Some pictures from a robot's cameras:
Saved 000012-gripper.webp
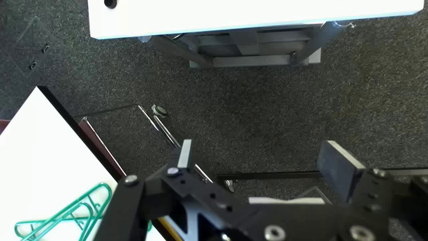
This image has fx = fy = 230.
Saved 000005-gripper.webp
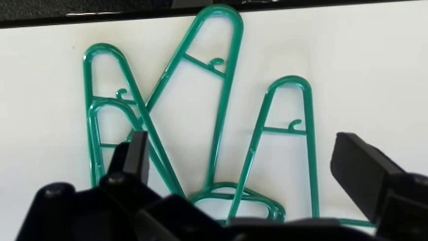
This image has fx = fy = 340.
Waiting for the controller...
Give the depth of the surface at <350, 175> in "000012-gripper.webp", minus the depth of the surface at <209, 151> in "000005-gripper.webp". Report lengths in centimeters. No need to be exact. -27 cm
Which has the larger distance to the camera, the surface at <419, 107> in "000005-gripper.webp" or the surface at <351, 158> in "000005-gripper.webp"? the surface at <419, 107> in "000005-gripper.webp"
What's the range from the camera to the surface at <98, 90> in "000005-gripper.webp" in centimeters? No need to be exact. 35 cm
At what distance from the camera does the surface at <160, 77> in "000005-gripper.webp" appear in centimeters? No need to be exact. 34 cm
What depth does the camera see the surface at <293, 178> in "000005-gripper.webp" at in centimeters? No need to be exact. 42 cm
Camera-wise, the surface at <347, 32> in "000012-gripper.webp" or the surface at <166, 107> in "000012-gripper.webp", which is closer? the surface at <347, 32> in "000012-gripper.webp"
